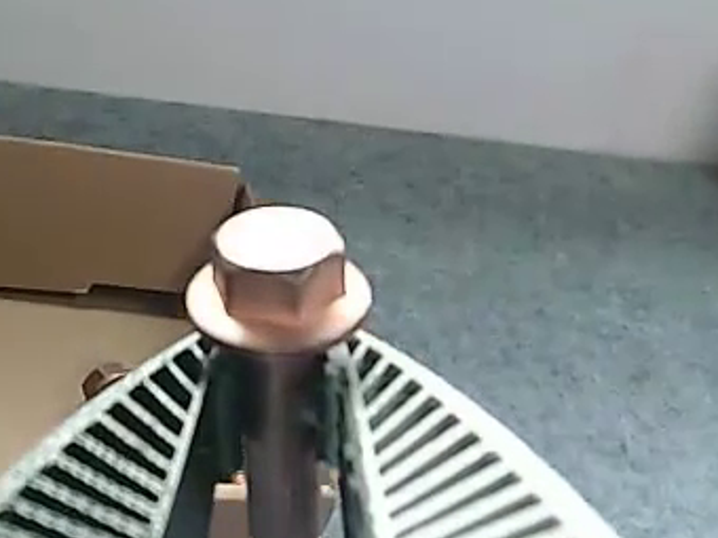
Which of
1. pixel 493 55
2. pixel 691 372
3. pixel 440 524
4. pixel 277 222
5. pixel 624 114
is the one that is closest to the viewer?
pixel 440 524

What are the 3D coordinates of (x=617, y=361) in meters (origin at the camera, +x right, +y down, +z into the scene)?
(0.114, 0.041, 0.434)

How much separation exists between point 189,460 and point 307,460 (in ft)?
0.071

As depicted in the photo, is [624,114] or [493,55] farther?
[624,114]

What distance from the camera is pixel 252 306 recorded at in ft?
0.350

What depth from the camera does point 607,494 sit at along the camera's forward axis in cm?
36.0

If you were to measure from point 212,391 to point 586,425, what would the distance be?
0.300 metres

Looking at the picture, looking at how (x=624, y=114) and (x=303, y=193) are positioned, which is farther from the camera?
(x=624, y=114)

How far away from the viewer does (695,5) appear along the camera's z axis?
574mm

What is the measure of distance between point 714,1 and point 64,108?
0.388 meters

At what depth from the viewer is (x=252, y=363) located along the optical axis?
112 millimetres

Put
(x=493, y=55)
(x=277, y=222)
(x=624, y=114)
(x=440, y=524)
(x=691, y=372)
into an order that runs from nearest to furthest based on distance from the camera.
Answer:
(x=440, y=524) < (x=277, y=222) < (x=691, y=372) < (x=493, y=55) < (x=624, y=114)

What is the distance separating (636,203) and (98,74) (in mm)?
324

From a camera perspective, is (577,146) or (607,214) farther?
(577,146)

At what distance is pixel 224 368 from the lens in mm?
115

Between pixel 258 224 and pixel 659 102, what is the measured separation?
55.4 centimetres

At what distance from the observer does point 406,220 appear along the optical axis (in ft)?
1.555

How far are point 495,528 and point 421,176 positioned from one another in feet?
1.435

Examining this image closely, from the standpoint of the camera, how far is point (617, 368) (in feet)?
1.407

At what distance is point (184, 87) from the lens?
0.494m

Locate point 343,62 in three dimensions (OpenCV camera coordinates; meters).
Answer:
(-0.009, -0.114, 0.517)

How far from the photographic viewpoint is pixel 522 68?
1.839 ft

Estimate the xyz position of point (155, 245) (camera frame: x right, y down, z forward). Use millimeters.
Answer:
(-75, -8, 347)
